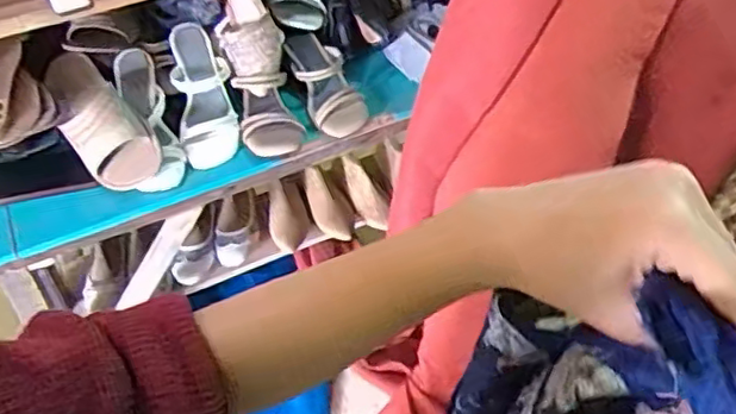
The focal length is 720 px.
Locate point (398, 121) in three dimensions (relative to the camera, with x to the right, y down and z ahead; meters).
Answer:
(0.046, -0.128, 1.085)

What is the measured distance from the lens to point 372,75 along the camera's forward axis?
1.123m

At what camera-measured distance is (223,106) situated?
3.472 feet

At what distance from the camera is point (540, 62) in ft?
2.927

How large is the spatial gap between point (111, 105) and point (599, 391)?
85.5cm

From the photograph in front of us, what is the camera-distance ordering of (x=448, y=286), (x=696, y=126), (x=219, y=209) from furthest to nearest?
1. (x=219, y=209)
2. (x=696, y=126)
3. (x=448, y=286)

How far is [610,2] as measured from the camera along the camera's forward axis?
81.6 centimetres

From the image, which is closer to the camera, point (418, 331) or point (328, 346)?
point (328, 346)

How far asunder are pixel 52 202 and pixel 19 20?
0.800ft

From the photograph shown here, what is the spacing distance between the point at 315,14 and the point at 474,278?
88.8cm

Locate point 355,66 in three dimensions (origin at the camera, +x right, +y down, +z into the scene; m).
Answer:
(-0.019, -0.217, 1.112)

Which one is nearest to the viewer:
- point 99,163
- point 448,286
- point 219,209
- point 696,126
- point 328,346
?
point 448,286

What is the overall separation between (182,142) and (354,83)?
0.925 ft

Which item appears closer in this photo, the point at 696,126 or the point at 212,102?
the point at 696,126

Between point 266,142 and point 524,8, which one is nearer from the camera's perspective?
point 524,8

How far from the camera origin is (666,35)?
2.653ft

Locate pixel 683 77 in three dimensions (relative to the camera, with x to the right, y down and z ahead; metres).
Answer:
(0.358, -0.147, 0.820)

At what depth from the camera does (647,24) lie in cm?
80.8

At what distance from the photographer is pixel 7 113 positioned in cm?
92.4

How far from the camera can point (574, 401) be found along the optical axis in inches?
12.39

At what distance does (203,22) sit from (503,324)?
2.793 feet

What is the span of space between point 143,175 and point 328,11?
1.282ft

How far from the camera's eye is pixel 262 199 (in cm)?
143.6
